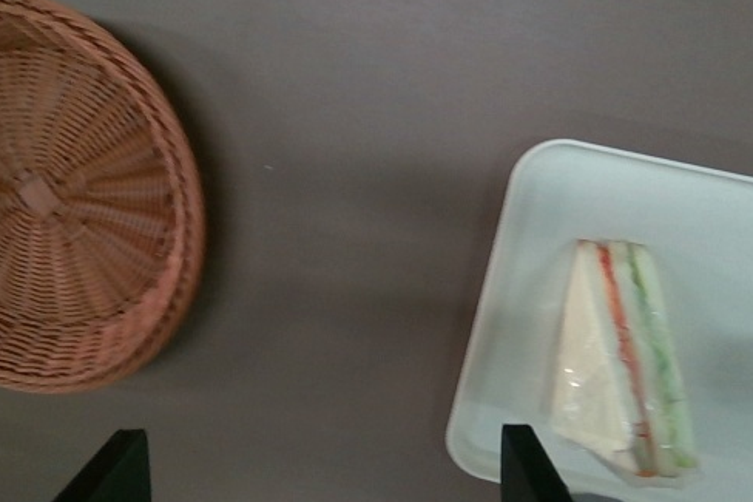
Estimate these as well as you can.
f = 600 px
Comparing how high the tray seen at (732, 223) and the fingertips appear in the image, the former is higher.
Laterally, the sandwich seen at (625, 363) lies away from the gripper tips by 0.168m right.
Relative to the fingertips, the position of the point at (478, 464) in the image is lower.
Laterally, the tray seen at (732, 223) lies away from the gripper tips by 0.258m right.
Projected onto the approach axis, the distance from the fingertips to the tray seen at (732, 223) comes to 0.237m.
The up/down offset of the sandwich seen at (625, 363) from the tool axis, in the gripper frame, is 0.067m down.
